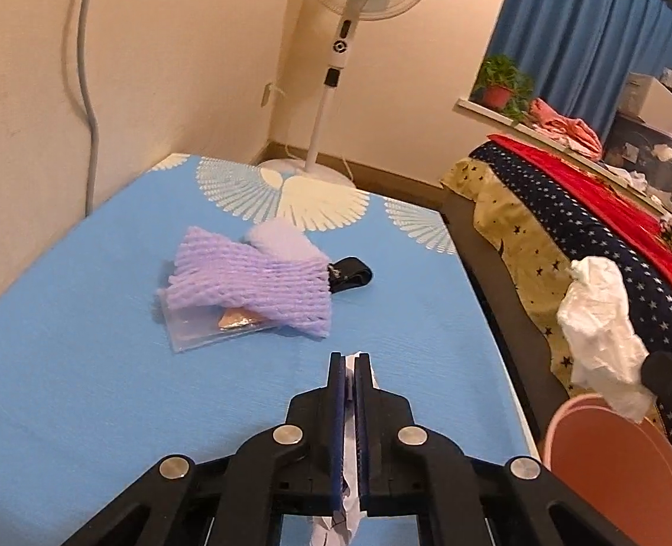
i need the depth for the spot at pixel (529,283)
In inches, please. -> around 25.9 in
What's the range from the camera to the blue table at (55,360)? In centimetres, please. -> around 20.4 cm
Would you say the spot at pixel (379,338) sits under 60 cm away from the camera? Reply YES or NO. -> YES
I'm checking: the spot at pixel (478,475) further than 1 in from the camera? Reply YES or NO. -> YES
